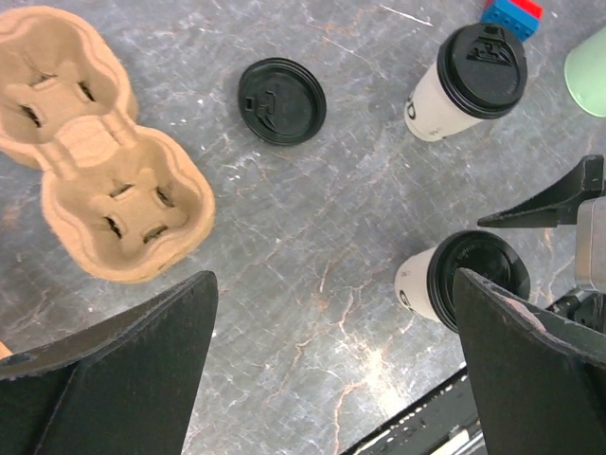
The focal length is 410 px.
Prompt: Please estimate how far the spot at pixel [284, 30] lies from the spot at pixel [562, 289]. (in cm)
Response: 44.6 cm.

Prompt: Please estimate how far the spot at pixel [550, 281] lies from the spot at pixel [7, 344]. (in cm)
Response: 55.6 cm.

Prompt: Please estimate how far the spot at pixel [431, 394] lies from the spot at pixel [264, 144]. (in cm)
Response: 31.6 cm.

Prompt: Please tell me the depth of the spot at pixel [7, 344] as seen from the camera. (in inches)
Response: 14.0 in.

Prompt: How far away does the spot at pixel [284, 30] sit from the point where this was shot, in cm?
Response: 45.0 cm.

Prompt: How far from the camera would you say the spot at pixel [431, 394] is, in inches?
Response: 16.7 in.

